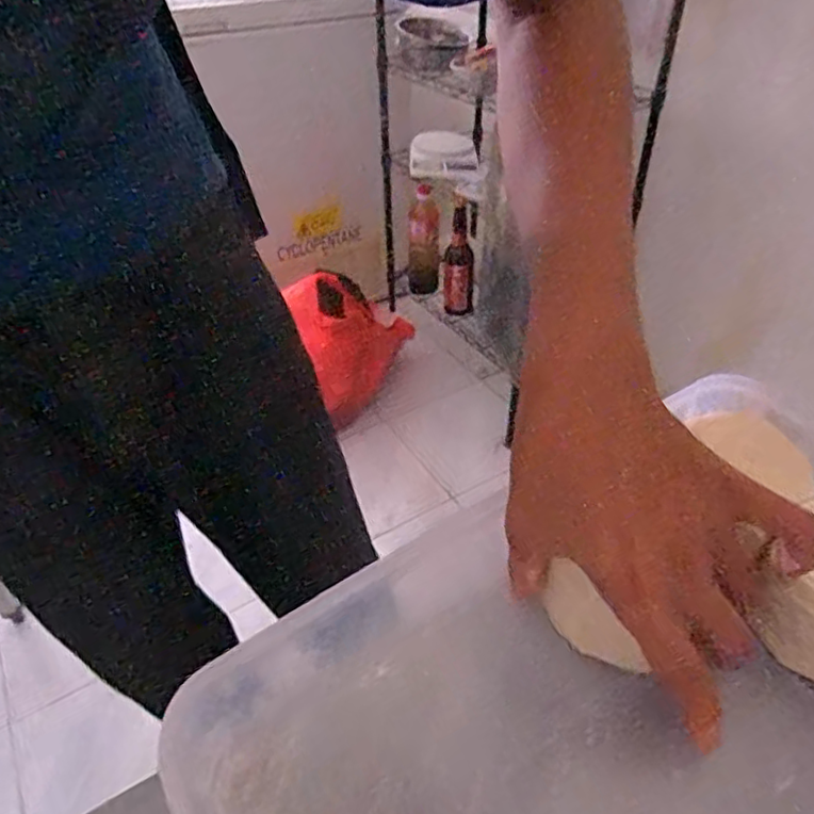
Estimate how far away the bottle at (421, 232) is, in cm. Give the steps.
Edge pixels: (423, 183), (423, 296)
Physical size: about 26.7 cm
Apparent size = 296 - 183 = 113 px
Focal length: about 650 px
Distance from the camera = focal length * physical size / apparent size = 650 * 26.7 / 113 = 153.6 cm
